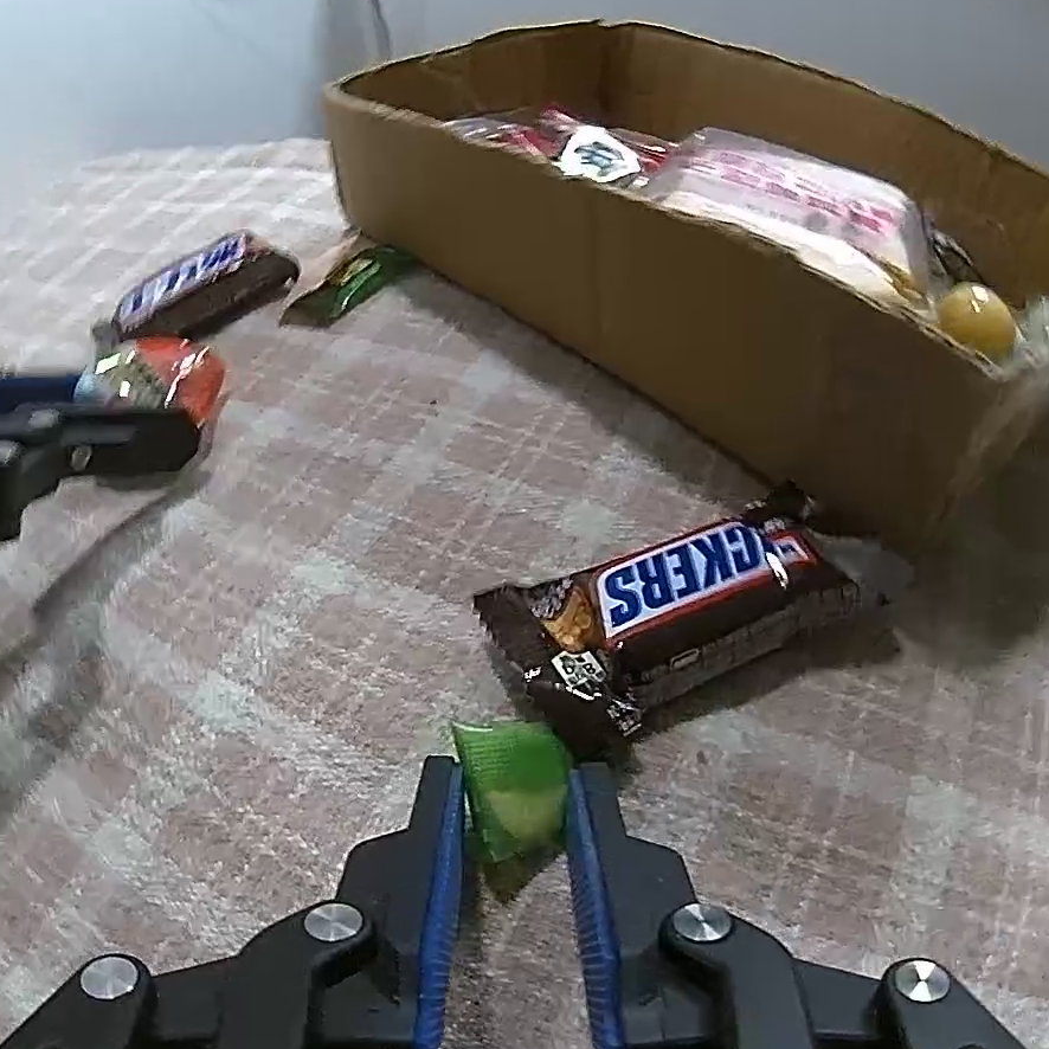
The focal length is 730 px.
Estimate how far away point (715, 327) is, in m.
0.152
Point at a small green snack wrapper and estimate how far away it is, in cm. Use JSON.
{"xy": [517, 766], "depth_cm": 12.6}
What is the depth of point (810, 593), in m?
0.136
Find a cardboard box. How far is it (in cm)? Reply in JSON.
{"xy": [828, 392], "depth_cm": 13.8}
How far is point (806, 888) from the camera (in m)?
0.117
